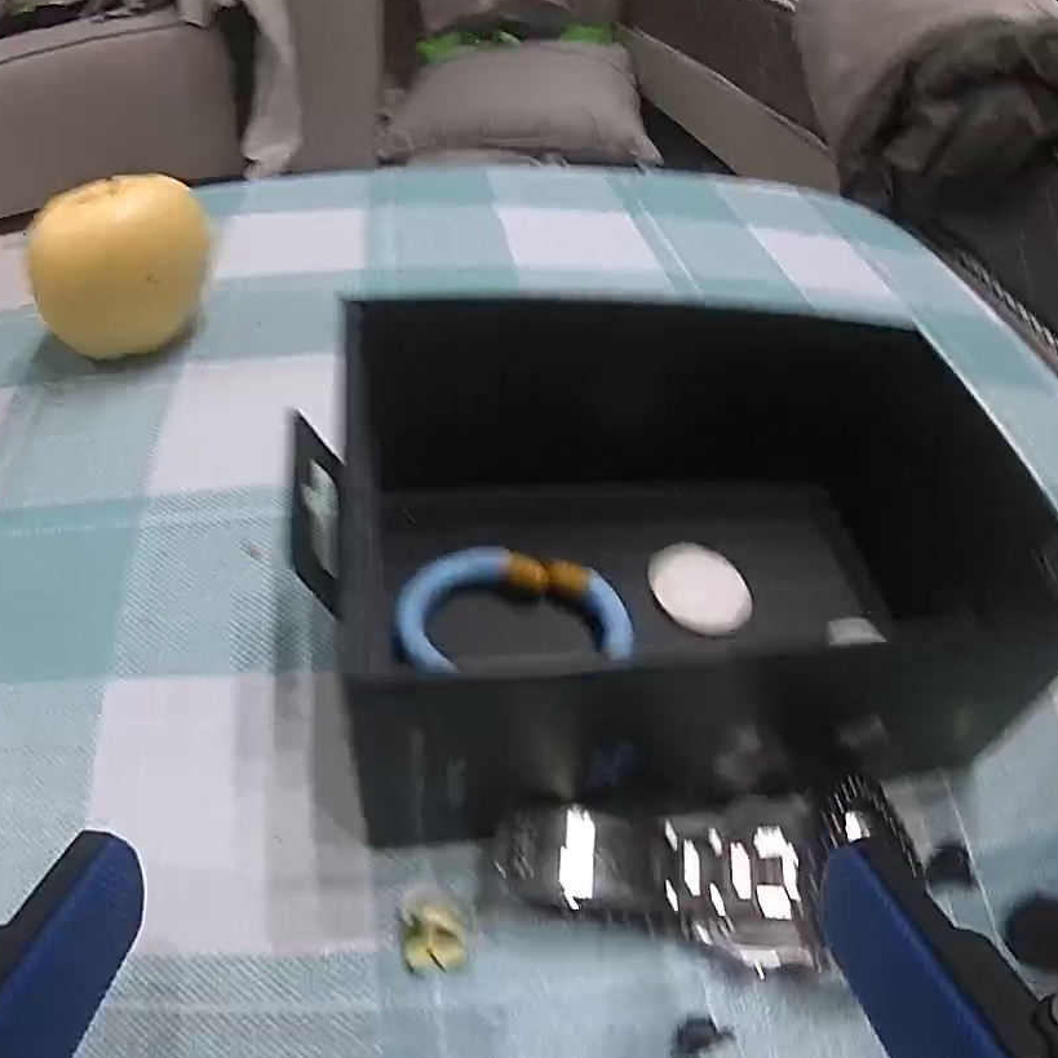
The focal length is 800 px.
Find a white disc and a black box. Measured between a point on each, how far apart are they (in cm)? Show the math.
White disc: at (696, 585), depth ~ 22.6 cm
Black box: at (818, 451), depth ~ 24.7 cm
Gap across the image ~ 7.0 cm
Depth gap = 24.7 - 22.6 = 2.1 cm
Distance = sqrt(gap across the image**2 + depth gap**2) = sqrt(7.0**2 + 2.1**2) = 7.3 cm
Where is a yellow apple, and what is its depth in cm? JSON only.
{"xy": [115, 252], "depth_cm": 24.1}
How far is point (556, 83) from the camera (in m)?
1.180
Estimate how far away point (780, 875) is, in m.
0.158
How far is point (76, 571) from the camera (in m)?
0.221
